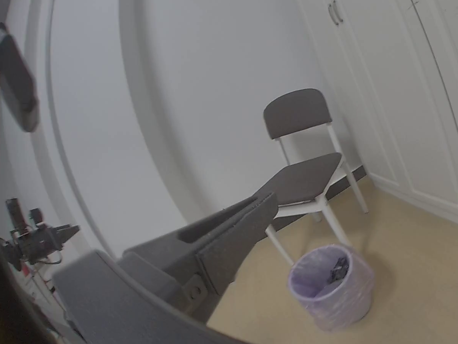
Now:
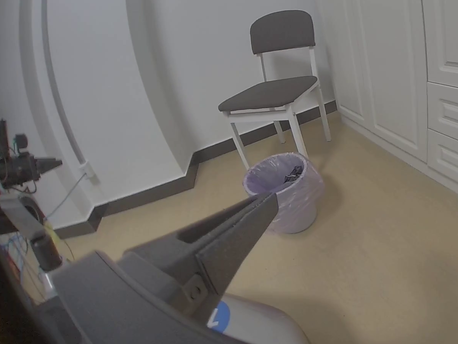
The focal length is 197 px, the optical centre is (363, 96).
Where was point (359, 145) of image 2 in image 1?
[399, 211]
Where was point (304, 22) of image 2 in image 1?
[316, 100]
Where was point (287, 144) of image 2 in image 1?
[323, 223]
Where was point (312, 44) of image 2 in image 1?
[328, 120]
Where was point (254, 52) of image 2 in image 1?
[272, 137]
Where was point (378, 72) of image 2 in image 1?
[404, 138]
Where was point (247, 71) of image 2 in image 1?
[268, 156]
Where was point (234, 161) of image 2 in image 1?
[271, 251]
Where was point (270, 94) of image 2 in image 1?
[298, 185]
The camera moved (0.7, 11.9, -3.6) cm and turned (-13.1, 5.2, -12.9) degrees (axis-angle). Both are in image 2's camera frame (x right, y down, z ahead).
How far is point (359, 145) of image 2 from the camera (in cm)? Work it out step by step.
Same point in image 1: (399, 211)
Lens distortion: too large to triangulate
Depth by eye ≈ 112.6 cm
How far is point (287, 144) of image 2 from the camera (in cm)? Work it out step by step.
Same point in image 1: (323, 223)
Lens distortion: too large to triangulate
Depth by eye ≈ 121.2 cm
